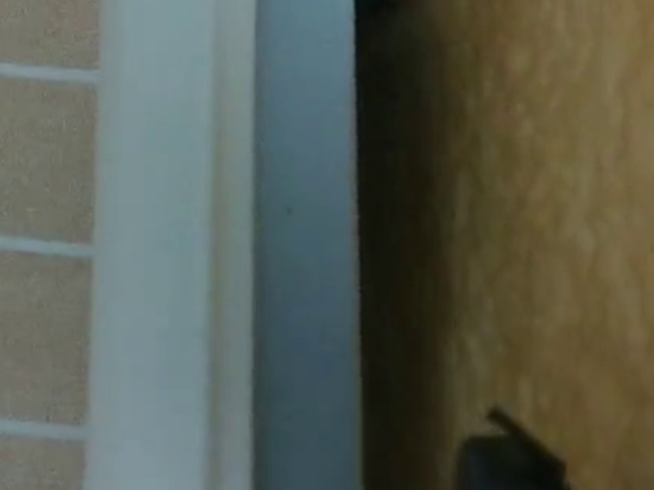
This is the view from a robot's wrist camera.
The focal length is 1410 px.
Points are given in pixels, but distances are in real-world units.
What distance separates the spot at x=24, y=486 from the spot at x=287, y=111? 0.186 metres.
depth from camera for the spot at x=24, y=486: 0.282 metres.
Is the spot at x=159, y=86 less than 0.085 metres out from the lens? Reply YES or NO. NO.
